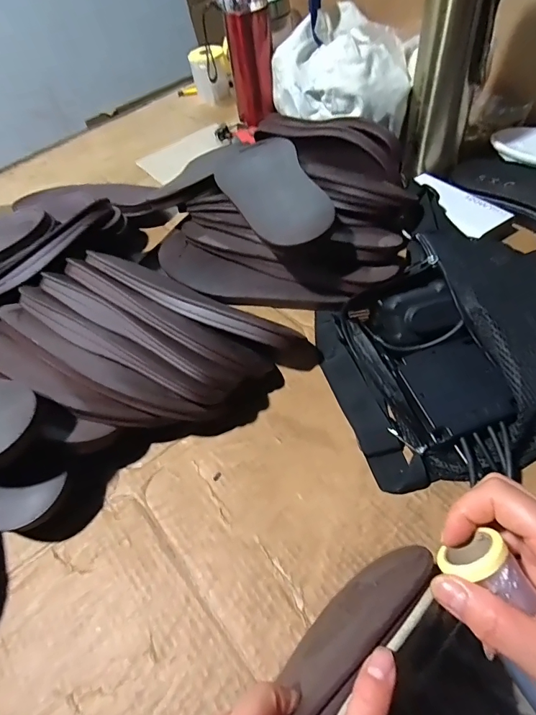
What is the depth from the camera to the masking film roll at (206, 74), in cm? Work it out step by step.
Edge pixels: (203, 45), (218, 104)
Physical span across the line of sight ≈ 12.6 cm
Span in pixels = √((218 − 203)² + (104 − 45)²) = 61 px
Focal length ≈ 400 px
Distance = focal length × physical span ÷ span in pixels = 400 × 12.6 ÷ 61 = 82.6 cm
